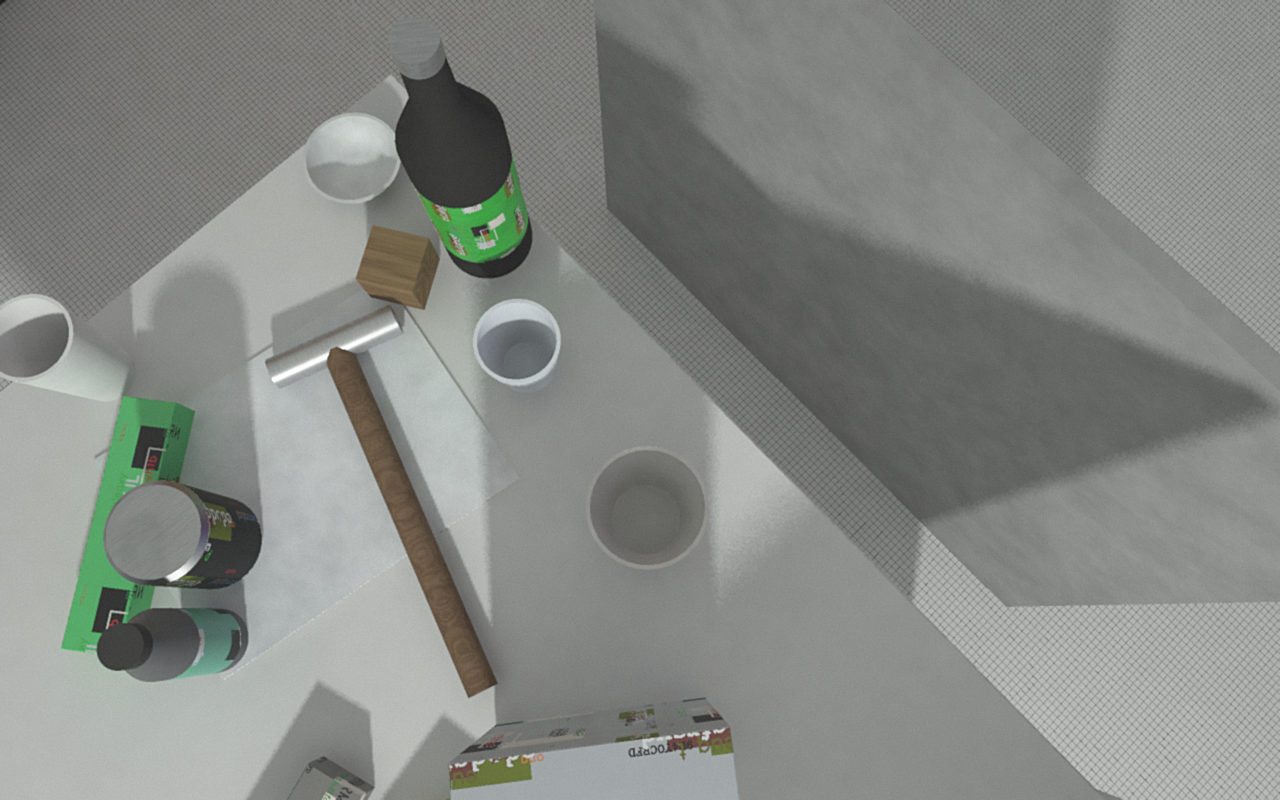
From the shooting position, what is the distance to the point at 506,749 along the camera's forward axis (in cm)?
60.1

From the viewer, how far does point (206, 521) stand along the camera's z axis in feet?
2.27

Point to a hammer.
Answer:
(390,476)

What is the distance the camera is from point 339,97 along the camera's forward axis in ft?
5.49

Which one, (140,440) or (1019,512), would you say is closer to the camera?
(140,440)

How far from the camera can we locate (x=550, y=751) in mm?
572

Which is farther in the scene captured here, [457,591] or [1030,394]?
[1030,394]

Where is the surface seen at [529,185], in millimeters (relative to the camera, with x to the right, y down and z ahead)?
(-185, -359, 1642)

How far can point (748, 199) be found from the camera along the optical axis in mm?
1143

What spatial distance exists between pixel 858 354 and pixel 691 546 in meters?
0.59

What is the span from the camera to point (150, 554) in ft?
2.24

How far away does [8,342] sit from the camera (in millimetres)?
738

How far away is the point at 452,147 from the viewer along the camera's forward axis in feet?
2.10

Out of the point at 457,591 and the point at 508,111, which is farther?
the point at 508,111

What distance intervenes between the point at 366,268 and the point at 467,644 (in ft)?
1.02

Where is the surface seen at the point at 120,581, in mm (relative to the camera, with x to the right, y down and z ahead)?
(-399, 139, 753)

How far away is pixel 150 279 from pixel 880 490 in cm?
108.5

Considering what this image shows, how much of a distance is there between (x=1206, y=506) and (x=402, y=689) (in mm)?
693
